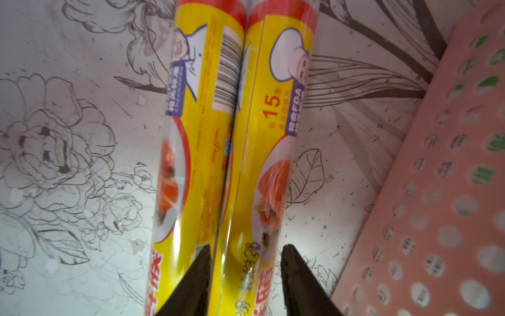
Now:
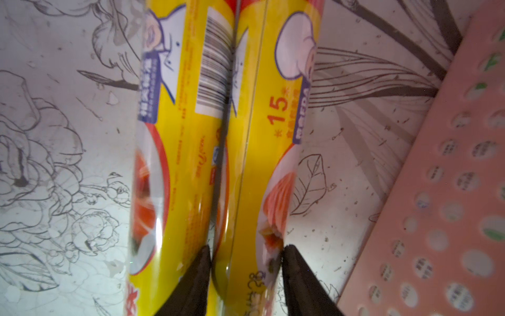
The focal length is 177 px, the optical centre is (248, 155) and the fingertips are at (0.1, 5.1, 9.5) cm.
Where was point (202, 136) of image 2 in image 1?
[216, 128]
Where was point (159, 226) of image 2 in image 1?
[180, 201]
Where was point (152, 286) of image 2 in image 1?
[173, 252]
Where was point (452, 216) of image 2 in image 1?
[432, 200]
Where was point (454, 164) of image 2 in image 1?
[435, 155]
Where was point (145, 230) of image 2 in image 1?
[169, 204]
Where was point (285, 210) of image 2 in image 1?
[279, 192]
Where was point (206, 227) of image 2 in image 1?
[218, 205]
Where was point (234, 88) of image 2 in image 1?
[240, 89]
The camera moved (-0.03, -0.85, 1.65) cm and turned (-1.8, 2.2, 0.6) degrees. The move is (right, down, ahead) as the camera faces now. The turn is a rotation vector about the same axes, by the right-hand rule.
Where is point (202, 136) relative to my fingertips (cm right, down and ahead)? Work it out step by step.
Same point in image 1: (216, 128)
Lens distortion: small, but non-square pixels can throw off triangulation
Depth by eye ≈ 7.8 cm
Right of the camera = (x − centre x) × depth ÷ focal length = (202 − 248) × 7.8 ÷ 177 = -2.0 cm
Down from the camera = (y − centre y) × depth ÷ focal length = (136 − 155) × 7.8 ÷ 177 = -0.8 cm
Offset = (right, down, depth) − fingertips = (-2.0, -0.8, 7.8) − (0.1, 5.1, 9.5) = (-2.1, -5.9, -1.7) cm
Would the fingertips close on that exact spot? no
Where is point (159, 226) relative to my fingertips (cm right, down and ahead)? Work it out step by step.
Same point in image 1: (180, 201)
Lens distortion: small
Without the rotation = (180, 201) rotated by (1.8, -2.2, -0.6) degrees = (173, 197)
Disparity in y = 197 − 226 = -29 px
Pixels from centre = 197 − 155 = 42 px
Depth = (focal length × move down − pixels from centre × move ahead) ÷ disparity = (177 × (-0.85) − 42 × 1.65) ÷ (-29) = (-150.45 − 69.3) ÷ (-29) = -219.75 ÷ (-29) = 7.6 cm
Right of the camera ≈ -3.8 cm
Down from the camera ≈ 2.8 cm
Offset = (right, down, depth) − fingertips = (-3.8, 2.8, 7.6) − (0.1, 5.1, 9.5) = (-3.9, -2.3, -1.9) cm
Would the fingertips close on that exact spot? no
